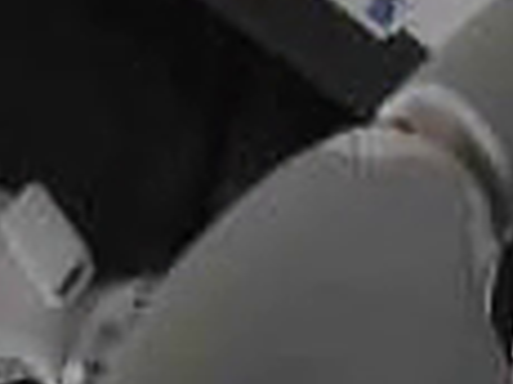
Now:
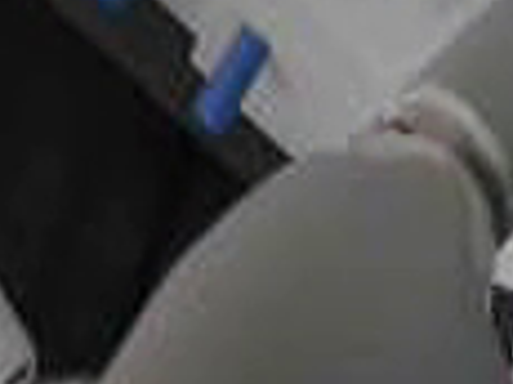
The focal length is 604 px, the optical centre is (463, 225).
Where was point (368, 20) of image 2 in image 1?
out of view
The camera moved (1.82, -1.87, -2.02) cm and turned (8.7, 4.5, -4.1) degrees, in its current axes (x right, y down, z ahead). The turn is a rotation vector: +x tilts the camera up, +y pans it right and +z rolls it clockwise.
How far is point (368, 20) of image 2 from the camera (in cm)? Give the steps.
Same point in image 1: out of view, so can't triangulate
Depth by eye ≈ 19.2 cm
